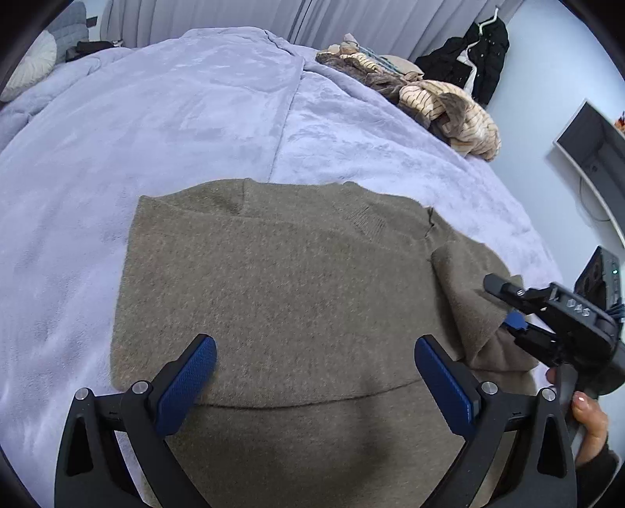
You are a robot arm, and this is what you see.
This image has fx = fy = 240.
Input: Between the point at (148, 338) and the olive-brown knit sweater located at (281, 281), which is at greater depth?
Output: The olive-brown knit sweater located at (281, 281).
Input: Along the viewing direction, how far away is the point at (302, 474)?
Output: 4.2 inches.
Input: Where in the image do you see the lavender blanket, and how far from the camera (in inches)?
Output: (175, 117), 8.8 inches
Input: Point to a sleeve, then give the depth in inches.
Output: (468, 289), 7.8 inches
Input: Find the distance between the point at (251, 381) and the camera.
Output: 4.8 inches.
